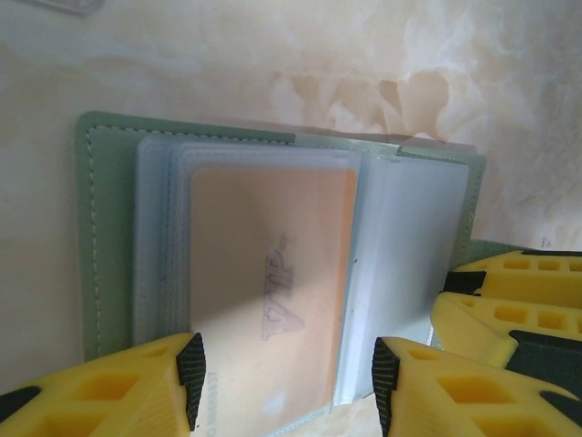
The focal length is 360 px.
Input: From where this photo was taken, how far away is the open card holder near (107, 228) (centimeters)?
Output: 8.5 centimeters
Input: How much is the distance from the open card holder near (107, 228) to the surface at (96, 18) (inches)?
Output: 1.8 inches
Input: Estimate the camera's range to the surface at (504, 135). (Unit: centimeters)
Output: 17.7 centimeters
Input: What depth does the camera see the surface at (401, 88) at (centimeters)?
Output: 13.1 centimeters
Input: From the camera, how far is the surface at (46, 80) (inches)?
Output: 2.9 inches
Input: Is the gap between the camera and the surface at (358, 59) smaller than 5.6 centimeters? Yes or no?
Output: No
